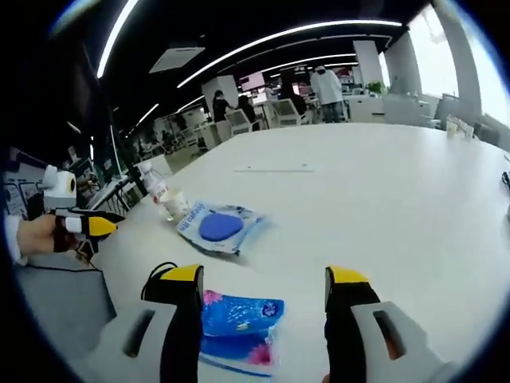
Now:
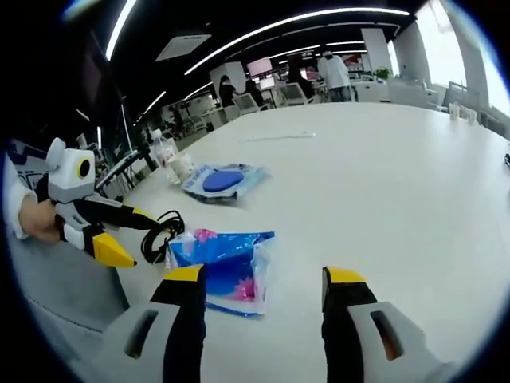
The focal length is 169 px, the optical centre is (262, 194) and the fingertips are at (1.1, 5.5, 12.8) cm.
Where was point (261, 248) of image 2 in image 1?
[275, 329]
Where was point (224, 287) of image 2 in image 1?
[238, 353]
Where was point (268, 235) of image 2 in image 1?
[277, 305]
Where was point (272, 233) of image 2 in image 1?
[282, 302]
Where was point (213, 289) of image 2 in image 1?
[227, 354]
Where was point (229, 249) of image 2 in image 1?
[240, 320]
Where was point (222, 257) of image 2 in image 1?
[236, 333]
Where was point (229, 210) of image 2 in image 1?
[230, 266]
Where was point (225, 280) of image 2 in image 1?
[239, 348]
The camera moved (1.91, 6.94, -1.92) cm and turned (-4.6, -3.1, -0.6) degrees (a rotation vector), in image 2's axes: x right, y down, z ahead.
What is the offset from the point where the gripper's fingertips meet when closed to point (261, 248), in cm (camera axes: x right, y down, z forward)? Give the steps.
In image 1: (275, 329)
Lens distortion: too large to triangulate
Depth: about 15.6 cm
Right of the camera = (x - centre x) * depth / focal length = (261 - 262) * 15.6 / 169 = -0.1 cm
Down from the camera = (y - centre y) * depth / focal length = (248 - 194) * 15.6 / 169 = 5.0 cm
Offset = (right, down, depth) - fingertips = (-0.1, 5.0, 15.6) - (1.1, 5.5, 12.8) = (-1.2, -0.5, 2.8) cm
Would the fingertips close on that exact spot? no
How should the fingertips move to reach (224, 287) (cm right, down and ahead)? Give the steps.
In image 1: (238, 353)
Lens distortion: too large to triangulate
Depth: about 16.1 cm
Right of the camera: about -4.2 cm
Down from the camera: about 10.1 cm
Offset = (right, down, depth) - fingertips = (-4.2, 10.1, 16.1) - (1.1, 5.5, 12.8) = (-5.3, 4.6, 3.3) cm
Would the fingertips close on that exact spot? no
